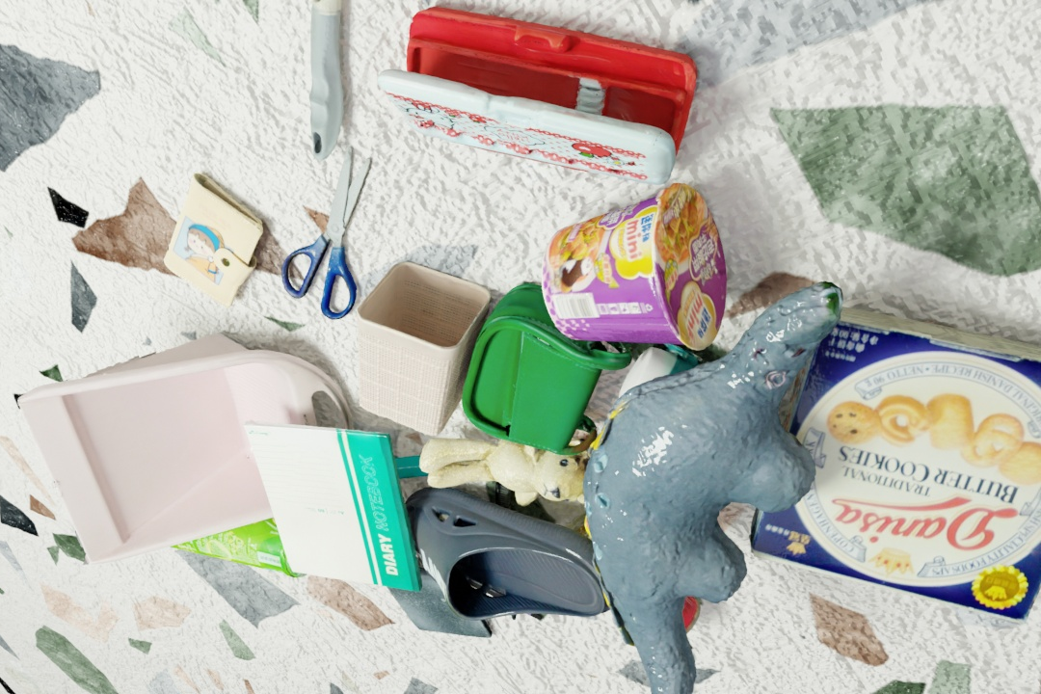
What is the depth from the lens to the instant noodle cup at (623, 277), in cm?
62.1
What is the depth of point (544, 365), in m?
0.685
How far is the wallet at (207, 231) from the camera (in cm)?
82.6
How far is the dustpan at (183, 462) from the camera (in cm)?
86.4
